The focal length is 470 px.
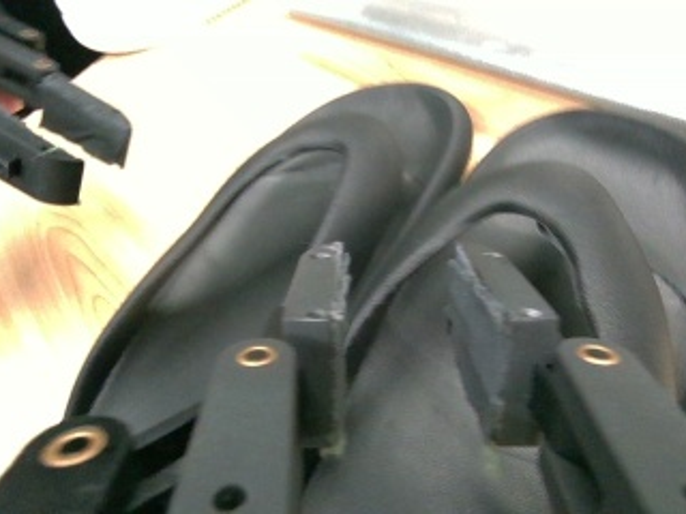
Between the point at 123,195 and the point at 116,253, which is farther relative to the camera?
the point at 123,195

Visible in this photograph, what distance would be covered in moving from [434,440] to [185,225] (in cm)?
18.9

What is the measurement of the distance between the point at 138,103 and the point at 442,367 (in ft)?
1.080

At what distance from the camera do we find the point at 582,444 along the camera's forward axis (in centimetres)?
5.8

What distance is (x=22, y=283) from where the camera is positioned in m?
0.299

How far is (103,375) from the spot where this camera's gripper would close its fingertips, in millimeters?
150

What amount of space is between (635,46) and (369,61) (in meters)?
0.149

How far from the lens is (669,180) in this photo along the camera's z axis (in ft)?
0.538

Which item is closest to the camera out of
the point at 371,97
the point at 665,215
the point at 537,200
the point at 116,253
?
the point at 537,200

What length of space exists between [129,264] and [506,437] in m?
0.249

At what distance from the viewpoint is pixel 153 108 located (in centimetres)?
36.0

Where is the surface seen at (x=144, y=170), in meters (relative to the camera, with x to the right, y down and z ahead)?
(-0.134, -0.059, 0.319)

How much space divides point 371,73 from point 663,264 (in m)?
0.201

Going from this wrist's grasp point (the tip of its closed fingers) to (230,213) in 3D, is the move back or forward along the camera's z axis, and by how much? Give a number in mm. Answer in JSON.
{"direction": "forward", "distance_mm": 113}

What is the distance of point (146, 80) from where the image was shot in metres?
0.389

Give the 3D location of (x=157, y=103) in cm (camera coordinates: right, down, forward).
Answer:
(-14.2, -11.8, 36.2)

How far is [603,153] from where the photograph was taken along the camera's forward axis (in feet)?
0.595

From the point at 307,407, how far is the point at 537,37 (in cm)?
25.3

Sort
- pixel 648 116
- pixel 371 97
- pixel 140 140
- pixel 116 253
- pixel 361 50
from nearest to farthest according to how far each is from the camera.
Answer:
pixel 648 116, pixel 371 97, pixel 116 253, pixel 361 50, pixel 140 140

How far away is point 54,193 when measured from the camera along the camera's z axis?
177 mm

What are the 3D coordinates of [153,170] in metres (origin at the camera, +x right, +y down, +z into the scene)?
(-0.126, -0.058, 0.315)

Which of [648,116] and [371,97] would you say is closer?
[648,116]

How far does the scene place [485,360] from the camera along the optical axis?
0.081m

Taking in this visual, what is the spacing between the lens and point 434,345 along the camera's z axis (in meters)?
0.168

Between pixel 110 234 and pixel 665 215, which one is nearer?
pixel 665 215

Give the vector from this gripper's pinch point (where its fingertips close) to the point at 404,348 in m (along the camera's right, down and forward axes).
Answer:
(0.009, 0.027, 0.059)

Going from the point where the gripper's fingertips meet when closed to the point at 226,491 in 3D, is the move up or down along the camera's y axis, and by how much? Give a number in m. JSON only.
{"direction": "down", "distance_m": 0.018}
